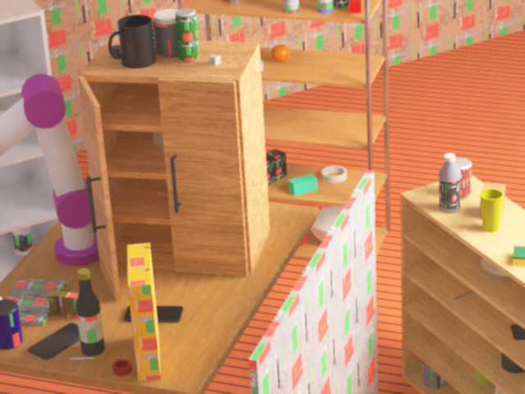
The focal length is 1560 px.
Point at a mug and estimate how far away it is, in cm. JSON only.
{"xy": [134, 42], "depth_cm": 402.9}
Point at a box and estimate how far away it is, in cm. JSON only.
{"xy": [143, 312], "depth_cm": 371.9}
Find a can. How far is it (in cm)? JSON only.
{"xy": [187, 34], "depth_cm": 404.3}
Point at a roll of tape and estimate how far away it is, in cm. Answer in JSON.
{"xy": [120, 370], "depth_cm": 382.6}
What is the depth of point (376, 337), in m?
4.69
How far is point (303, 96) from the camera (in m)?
7.06
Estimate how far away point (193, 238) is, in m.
4.20
